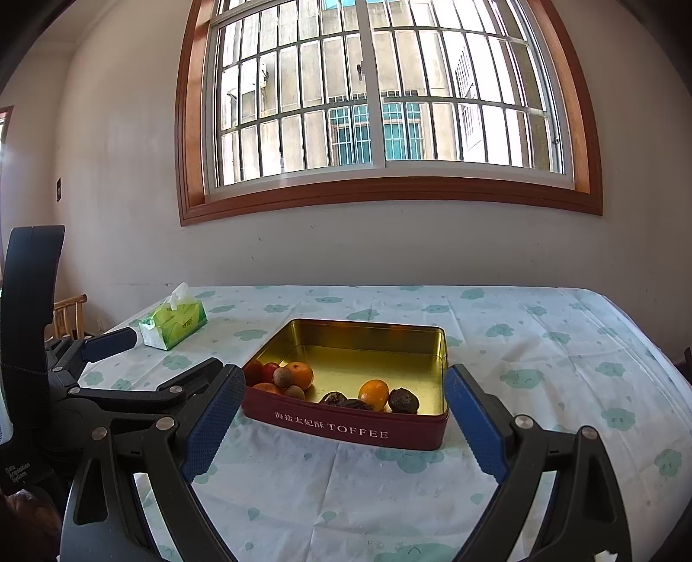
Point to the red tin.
(355, 426)
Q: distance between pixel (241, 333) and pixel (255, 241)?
That's roughly 45.9 cm.
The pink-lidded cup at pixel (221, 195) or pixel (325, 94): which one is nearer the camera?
I can't find the pink-lidded cup in this picture.
